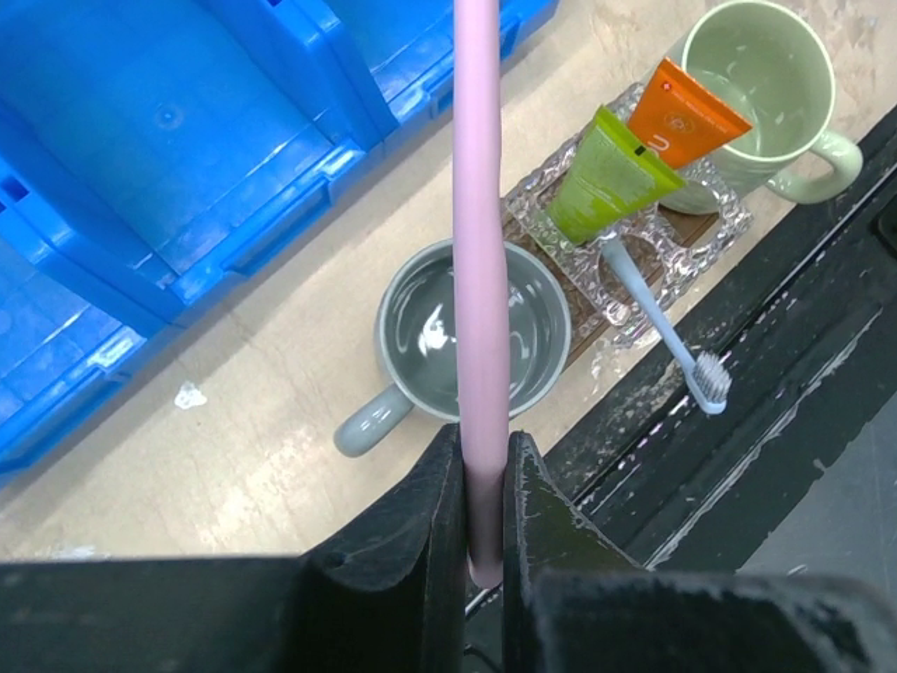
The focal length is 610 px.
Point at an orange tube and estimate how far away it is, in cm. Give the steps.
Pixel: (686, 122)
Endpoints: (644, 92), (713, 147)
Size in the image = √((713 − 644)² + (147 − 92)²) = 88 px
Actual size ≈ 3.9 cm
Distance from the camera = focal length × actual size / size in the image = 610 × 3.9 / 88 = 27.0 cm
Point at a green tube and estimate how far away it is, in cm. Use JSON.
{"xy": [620, 178], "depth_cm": 25.9}
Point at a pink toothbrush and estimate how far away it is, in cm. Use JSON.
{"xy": [478, 253], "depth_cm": 9.8}
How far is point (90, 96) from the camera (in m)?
0.366
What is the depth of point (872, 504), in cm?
43.3
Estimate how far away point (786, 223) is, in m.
0.448
